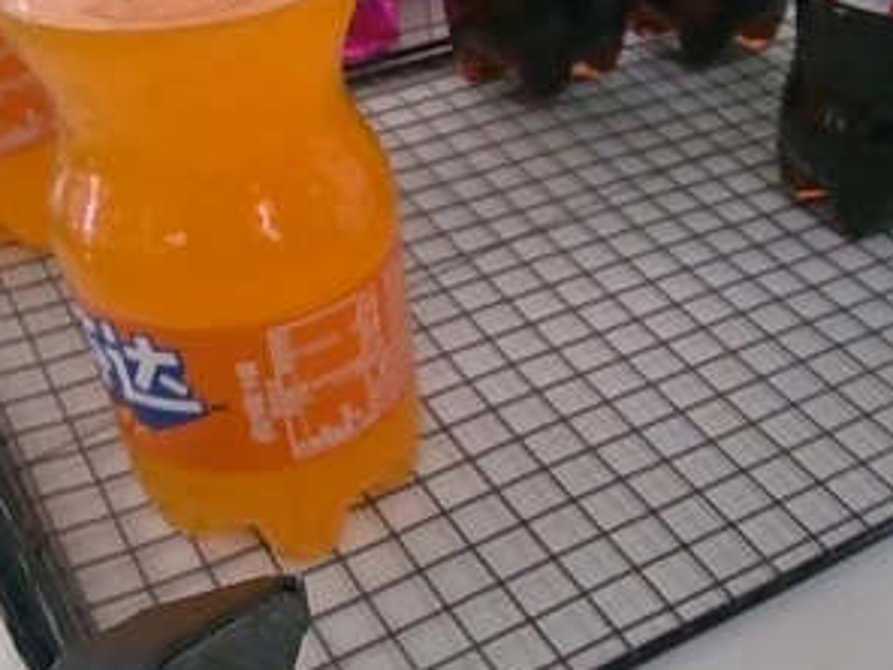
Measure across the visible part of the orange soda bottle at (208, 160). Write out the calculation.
Physical span ≈ 5.5 cm
Edge pixels: (53, 186), (375, 133)
Apparent span = √((375 - 53)² + (186 - 133)²) = 326 px
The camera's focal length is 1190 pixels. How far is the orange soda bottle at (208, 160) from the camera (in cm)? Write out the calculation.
Distance = focal length · physical span / apparent span = 1190 · 5.5 / 326 = 20.1 cm
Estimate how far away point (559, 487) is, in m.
0.267
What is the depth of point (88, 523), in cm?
25.9
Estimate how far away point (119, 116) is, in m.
0.183
